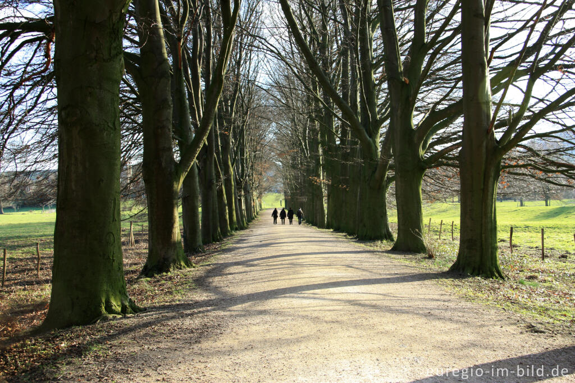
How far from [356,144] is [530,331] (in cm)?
1680

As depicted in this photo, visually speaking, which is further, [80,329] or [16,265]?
[16,265]

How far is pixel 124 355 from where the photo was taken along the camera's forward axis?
3.78m

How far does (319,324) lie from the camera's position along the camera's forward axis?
4512 millimetres

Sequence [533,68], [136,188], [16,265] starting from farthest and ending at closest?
[136,188], [16,265], [533,68]

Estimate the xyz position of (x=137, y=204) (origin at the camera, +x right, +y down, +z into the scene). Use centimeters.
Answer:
(-684, 60, 1783)

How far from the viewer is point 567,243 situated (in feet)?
60.7

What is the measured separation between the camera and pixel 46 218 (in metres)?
59.4

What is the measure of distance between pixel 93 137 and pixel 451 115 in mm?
8713

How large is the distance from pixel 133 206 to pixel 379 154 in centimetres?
1071

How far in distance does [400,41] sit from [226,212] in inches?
473

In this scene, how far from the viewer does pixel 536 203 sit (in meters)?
57.9

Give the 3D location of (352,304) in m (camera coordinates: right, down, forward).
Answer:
(0.90, 1.55, 5.35)

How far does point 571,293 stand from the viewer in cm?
641

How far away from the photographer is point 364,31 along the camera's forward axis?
13977mm

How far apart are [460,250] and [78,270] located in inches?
268

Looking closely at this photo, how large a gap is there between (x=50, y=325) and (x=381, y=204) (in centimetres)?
1239

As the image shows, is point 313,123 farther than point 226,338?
Yes

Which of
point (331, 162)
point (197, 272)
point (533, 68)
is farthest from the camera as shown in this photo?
point (331, 162)

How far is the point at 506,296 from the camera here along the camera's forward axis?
5.89 meters

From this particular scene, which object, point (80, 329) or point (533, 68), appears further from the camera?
point (533, 68)

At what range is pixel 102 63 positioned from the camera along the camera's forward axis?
4.89 m

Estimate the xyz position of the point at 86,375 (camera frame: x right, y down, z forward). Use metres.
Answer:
(-1.72, 1.58, 3.34)
